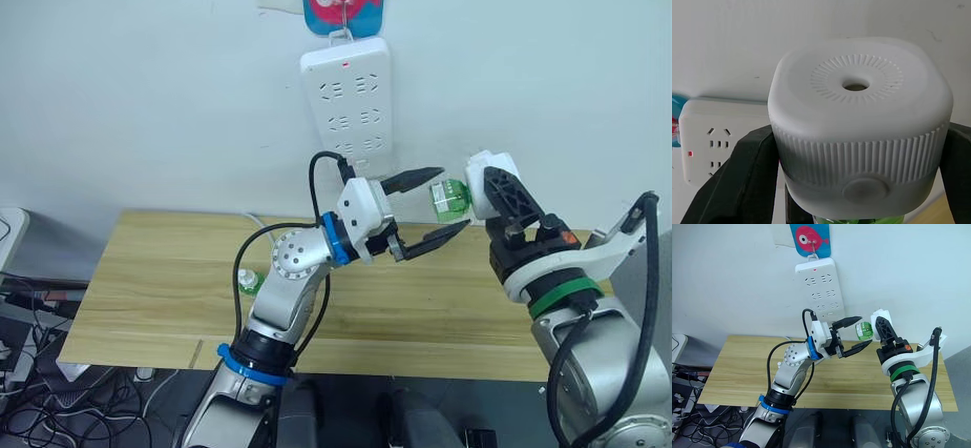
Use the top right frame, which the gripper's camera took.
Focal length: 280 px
Prompt: closer to camera: the spot at (792, 68) or the spot at (705, 122)? Tell me briefly.
Response: Should be the spot at (792, 68).

Prompt: What depth would a depth sensor at the camera report for the mosquito repellent heater seen at (860, 123)? Tell me briefly.
Response: The depth is 7.1cm.

Prompt: The spot at (900, 146) is how far from the camera? Tell me briefly.
Response: It's 7.3cm away.

Prompt: How far off is the spot at (701, 29) from whoever took this picture? Tell me briefly.
Response: The spot at (701, 29) sits about 19.3cm away.

Prompt: What's the depth of the spot at (811, 134) in this frame? Tell me briefly.
Response: The depth is 7.2cm.

Prompt: Report the depth value at the spot at (919, 31). Tell me briefly.
Response: About 21.2cm from the camera.

